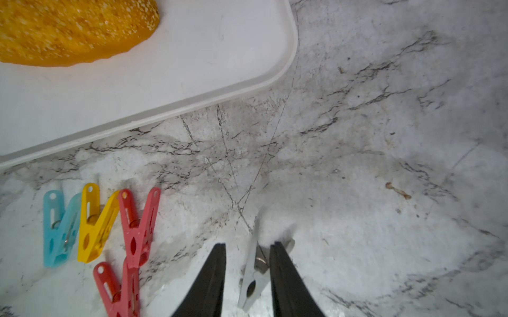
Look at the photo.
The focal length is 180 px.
the white tray @ (192, 82) approach depth from the gripper tips (centimeters): 9.3
the grey clothespin @ (254, 277) forward distance from tips along the gripper's pointing direction (centimeters): 1.7
the white tray @ (192, 82) left or right of hand: left
